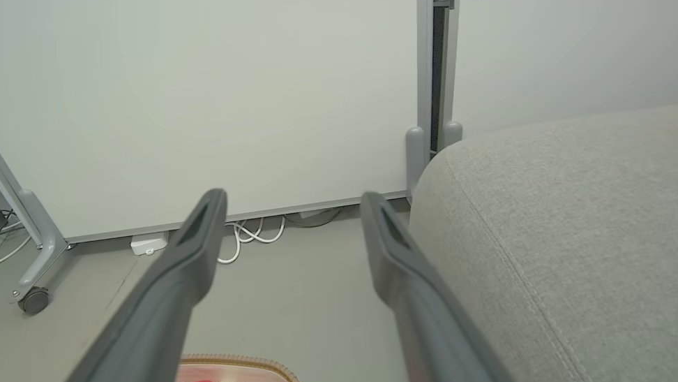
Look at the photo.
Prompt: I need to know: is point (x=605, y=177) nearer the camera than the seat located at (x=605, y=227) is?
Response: No.

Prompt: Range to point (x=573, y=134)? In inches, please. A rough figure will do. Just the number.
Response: 16

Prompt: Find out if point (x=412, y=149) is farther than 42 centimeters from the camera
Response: Yes.

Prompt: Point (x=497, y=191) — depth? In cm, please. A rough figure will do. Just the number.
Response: 36

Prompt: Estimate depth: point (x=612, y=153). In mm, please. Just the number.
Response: 358

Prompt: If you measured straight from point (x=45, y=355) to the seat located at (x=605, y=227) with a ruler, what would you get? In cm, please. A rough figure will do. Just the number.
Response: 93

